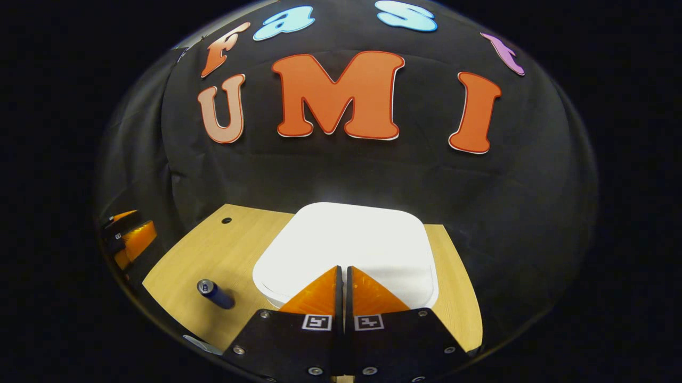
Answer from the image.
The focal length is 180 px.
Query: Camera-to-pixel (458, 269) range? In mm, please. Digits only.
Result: 441
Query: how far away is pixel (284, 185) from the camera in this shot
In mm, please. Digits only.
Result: 633
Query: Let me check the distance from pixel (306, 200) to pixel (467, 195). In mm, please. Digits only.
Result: 626
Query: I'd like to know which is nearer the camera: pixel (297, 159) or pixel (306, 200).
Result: pixel (297, 159)
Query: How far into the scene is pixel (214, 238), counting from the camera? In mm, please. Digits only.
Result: 565
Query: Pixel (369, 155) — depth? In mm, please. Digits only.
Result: 497
